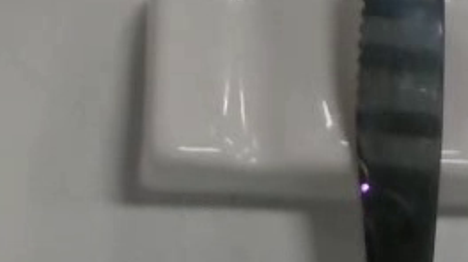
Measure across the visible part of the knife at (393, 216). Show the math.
Physical size ≈ 1.5 cm
Edges: (364, 215), (437, 218)
Apparent size = √((437 − 364)² + (218 − 215)²) = 73 px
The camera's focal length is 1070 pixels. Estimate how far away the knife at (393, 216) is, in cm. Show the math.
Depth = focal length × physical size ÷ apparent size = 1070 × 1.5 ÷ 73 = 22.0 cm
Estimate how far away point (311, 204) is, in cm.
23.6
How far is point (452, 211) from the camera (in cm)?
23.9
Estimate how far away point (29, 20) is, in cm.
23.7
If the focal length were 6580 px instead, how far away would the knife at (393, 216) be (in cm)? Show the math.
Depth = focal length × physical size ÷ apparent size = 6580 × 1.5 ÷ 73 = 135.2 cm
